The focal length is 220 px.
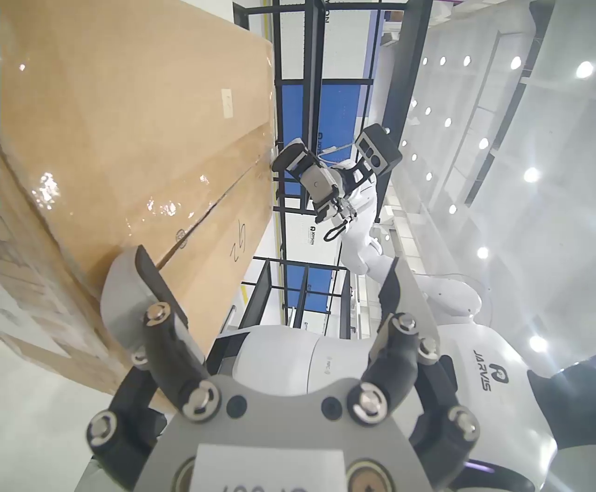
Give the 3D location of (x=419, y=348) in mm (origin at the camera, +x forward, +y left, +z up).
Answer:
(74, -46, -34)

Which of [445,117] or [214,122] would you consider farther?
[445,117]

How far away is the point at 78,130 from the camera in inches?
2.78

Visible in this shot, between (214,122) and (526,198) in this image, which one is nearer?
(214,122)

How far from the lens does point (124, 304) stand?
0.251 ft

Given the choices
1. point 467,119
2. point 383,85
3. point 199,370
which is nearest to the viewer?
point 199,370

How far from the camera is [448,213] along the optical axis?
14.734 feet

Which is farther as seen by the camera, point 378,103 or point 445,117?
point 445,117

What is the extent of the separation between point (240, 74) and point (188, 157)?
0.375 ft

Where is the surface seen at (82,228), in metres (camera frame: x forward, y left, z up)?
(0.077, 0.073, 0.008)

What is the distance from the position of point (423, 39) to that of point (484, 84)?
495.1 centimetres

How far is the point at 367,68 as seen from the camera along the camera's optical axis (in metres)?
2.267

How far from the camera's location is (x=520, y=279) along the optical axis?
332.0cm

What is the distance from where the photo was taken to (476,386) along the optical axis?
1.114 ft

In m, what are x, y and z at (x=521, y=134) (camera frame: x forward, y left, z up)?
(3.252, -3.812, 1.859)

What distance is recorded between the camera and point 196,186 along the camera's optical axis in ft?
0.498

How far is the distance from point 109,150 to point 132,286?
0.054 m

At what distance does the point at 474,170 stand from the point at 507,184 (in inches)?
24.25

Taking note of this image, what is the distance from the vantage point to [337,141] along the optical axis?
9.080 ft

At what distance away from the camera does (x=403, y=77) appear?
28.40 inches

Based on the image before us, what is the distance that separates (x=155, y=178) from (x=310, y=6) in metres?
0.864

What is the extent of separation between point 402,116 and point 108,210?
943 mm

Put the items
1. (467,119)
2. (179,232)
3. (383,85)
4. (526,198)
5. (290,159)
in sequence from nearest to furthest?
(179,232), (290,159), (383,85), (526,198), (467,119)
